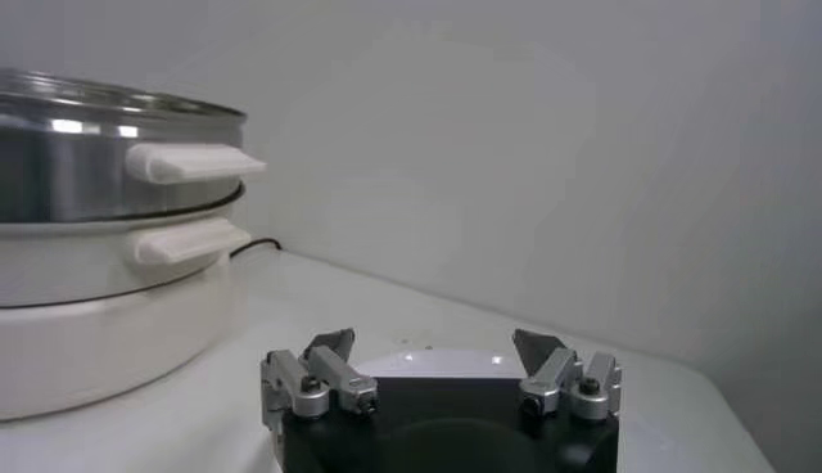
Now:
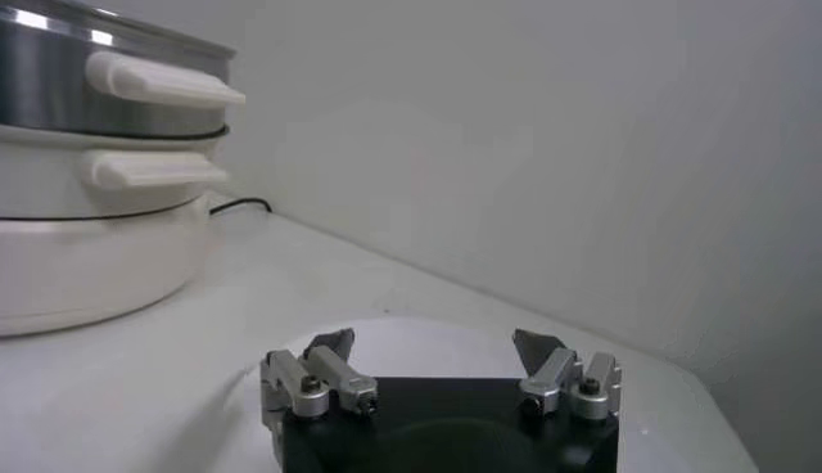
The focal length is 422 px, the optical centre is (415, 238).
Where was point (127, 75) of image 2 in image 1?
[164, 165]
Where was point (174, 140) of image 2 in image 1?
[201, 211]
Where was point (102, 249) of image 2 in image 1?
[143, 319]
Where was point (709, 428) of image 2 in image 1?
[723, 430]
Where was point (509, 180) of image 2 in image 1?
[510, 204]
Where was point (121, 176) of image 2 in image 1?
[162, 254]
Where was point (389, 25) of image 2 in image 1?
[383, 65]
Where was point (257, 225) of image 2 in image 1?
[271, 265]
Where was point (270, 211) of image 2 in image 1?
[281, 249]
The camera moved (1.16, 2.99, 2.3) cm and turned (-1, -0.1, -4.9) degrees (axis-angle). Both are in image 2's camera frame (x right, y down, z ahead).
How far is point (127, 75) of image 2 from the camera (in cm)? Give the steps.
Match in image 1: (164, 165)
Lens distortion: small
Corrected for the turn = (164, 165) rotated by (1, 0.1, 4.9) degrees = (172, 136)
Shift in y = 136 − 75 = 61 px
Pixels from centre = 136 − 238 = -102 px
Depth = (focal length × move down − pixels from centre × move ahead) / shift = (422 × 2.99 − (-102) × 2.3) / 61 = (1261.78 − (-234.6)) / 61 = 1496.38 / 61 = 24.5 cm
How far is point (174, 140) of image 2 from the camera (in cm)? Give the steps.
Match in image 1: (201, 211)
Lens distortion: small
Corrected for the turn = (201, 211) rotated by (1, 0.1, 4.9) degrees = (205, 185)
Shift in y = 185 − 140 = 45 px
Pixels from centre = 185 − 238 = -53 px
Depth = (focal length × move down − pixels from centre × move ahead) / shift = (422 × 2.99 − (-53) × 2.3) / 45 = (1261.78 − (-121.9)) / 45 = 1383.68 / 45 = 30.7 cm
